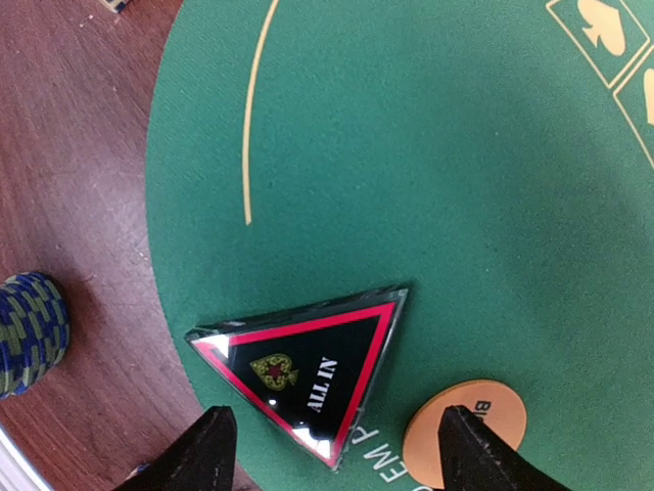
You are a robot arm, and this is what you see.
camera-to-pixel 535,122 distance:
10 centimeters.
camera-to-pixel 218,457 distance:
8 centimeters.
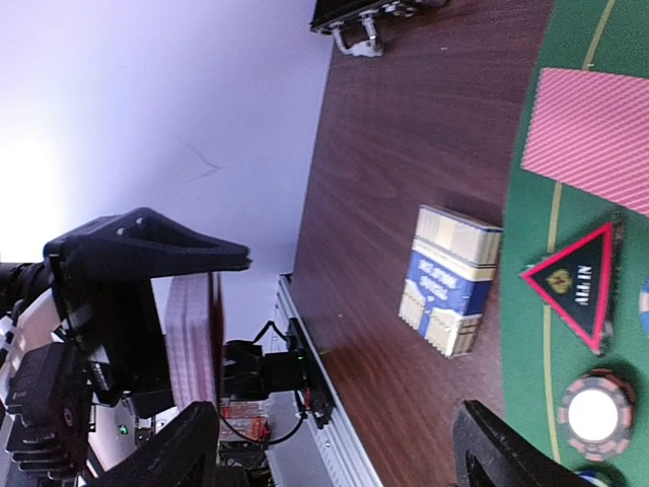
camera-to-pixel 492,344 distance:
20 centimeters.
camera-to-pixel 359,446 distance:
36 centimeters.
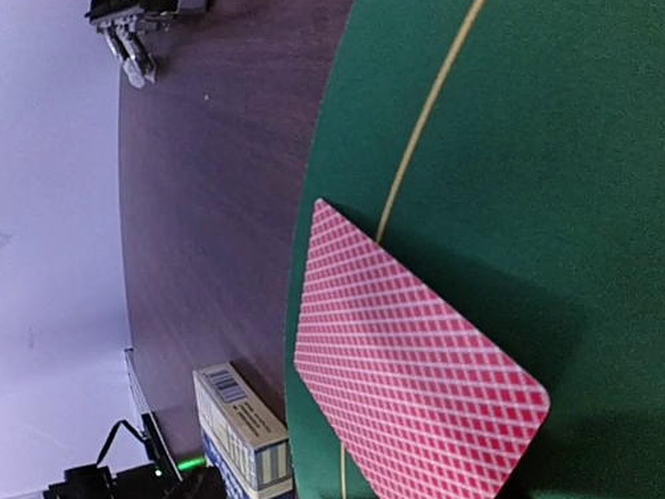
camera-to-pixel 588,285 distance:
7 centimeters.
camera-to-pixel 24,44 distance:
36 centimeters.
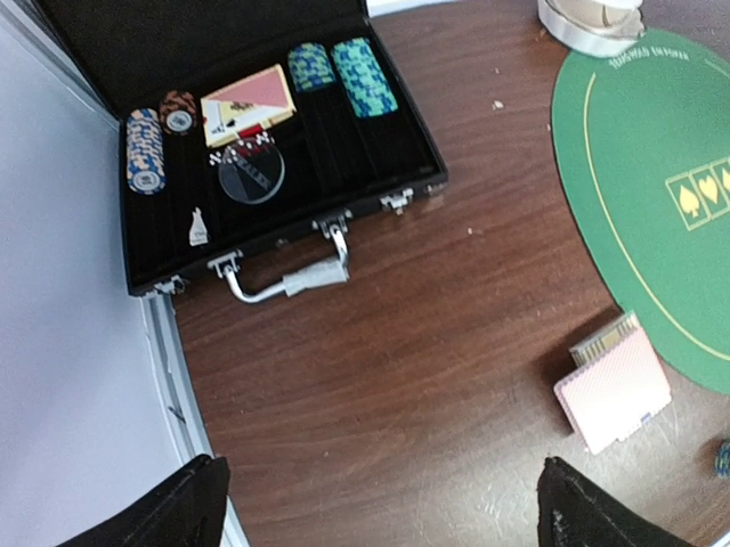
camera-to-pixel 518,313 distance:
30 centimeters.
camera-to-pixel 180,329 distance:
32 centimeters.
